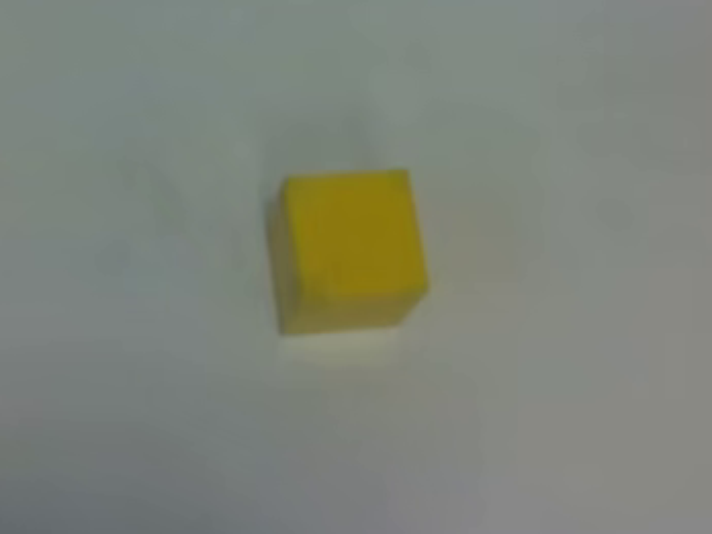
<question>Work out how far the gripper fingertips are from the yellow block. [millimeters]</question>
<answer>245 millimetres</answer>
